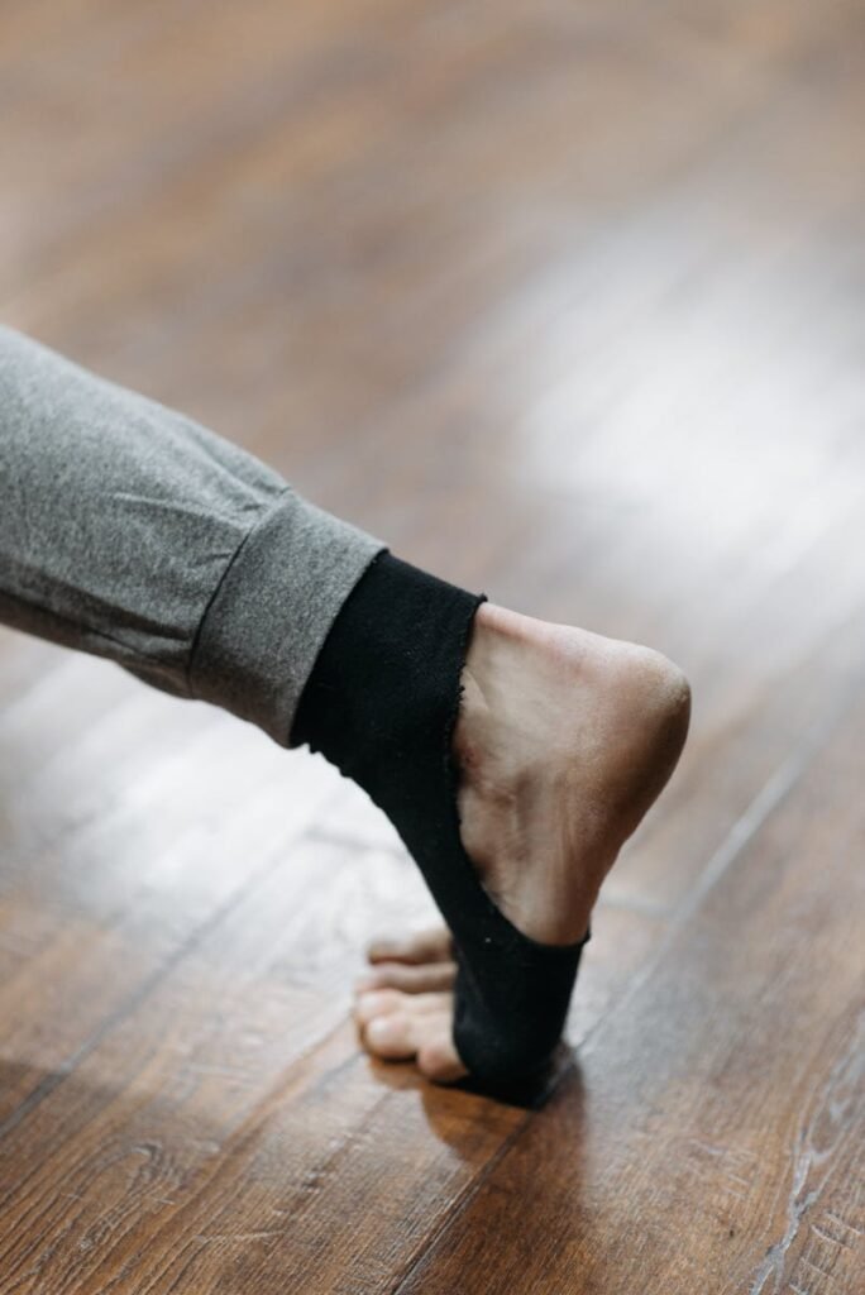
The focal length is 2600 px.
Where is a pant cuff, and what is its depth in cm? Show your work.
Location: (277, 611)
Endpoints: (228, 710), (324, 510)
Size in pixels = sqrt((324 - 228)**2 + (710 - 510)**2) = 222 px
Real size ~ 9.3 cm
Depth = focal length * real size / size in pixels = 2600 * 9.3 / 222 = 108.9 cm
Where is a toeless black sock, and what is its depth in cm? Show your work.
Location: (419, 783)
Endpoints: (361, 581), (527, 1081)
Size in pixels = sqrt((527 - 361)**2 + (1081 - 581)**2) = 527 px
Real size ~ 22.6 cm
Depth = focal length * real size / size in pixels = 2600 * 22.6 / 527 = 111.5 cm
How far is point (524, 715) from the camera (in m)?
1.098
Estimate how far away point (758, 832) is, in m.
1.351
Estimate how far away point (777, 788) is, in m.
1.387
